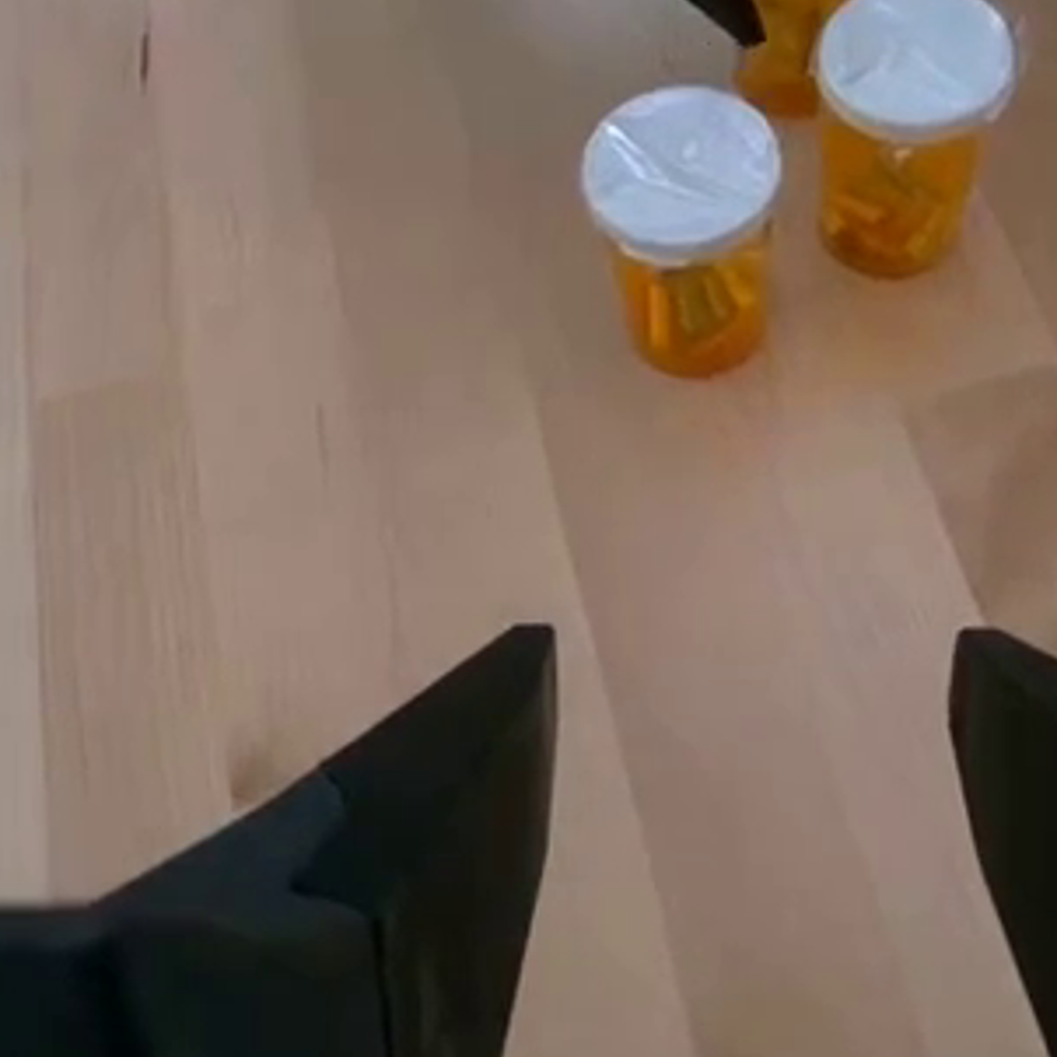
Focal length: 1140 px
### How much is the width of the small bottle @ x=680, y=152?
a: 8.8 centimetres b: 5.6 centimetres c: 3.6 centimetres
c

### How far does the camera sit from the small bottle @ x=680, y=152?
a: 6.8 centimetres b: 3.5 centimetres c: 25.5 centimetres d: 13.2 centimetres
c

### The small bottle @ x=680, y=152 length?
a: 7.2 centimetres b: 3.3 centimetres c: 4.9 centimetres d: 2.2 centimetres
a

